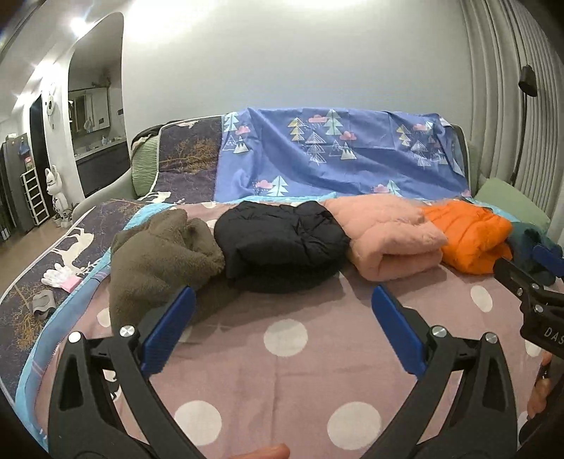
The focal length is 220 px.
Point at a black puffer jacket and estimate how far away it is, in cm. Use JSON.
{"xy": [277, 249], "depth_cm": 35.4}
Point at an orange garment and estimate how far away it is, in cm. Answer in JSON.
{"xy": [463, 224], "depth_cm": 41.0}
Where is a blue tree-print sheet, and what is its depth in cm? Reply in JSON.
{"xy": [292, 152], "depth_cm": 109.1}
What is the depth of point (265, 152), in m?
1.13
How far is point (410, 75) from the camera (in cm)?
101.5
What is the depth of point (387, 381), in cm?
22.8
